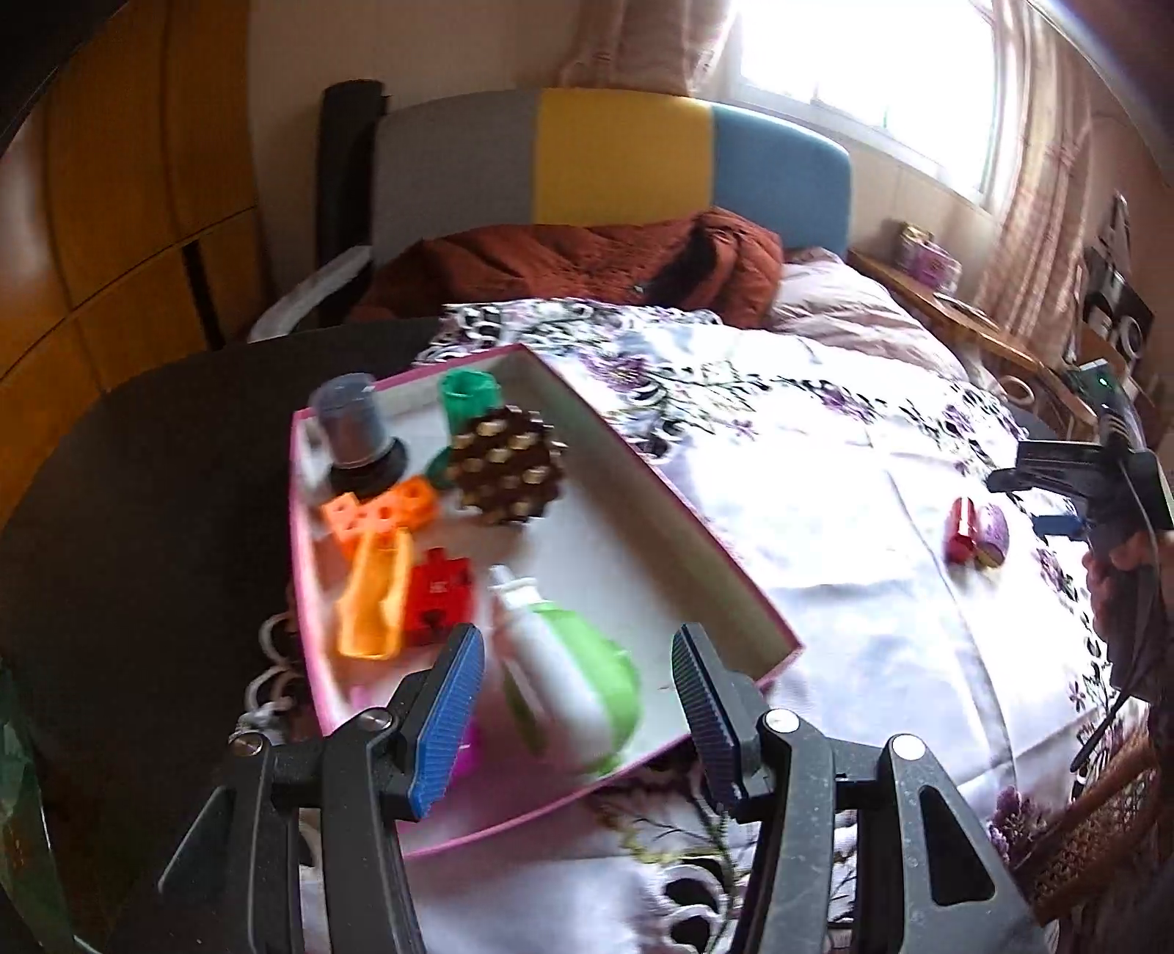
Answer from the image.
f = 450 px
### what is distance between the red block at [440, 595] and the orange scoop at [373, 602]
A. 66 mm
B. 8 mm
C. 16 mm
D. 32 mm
D. 32 mm

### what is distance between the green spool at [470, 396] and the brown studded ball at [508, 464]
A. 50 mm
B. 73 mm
A. 50 mm

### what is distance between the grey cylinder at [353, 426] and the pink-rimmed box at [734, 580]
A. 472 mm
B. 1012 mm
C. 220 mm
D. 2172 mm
C. 220 mm

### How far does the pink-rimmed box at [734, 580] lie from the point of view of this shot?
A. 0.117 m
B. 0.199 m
B. 0.199 m

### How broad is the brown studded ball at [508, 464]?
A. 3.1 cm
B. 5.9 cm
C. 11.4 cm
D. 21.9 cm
B. 5.9 cm

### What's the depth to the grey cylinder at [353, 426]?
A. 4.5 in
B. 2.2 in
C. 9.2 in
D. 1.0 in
C. 9.2 in

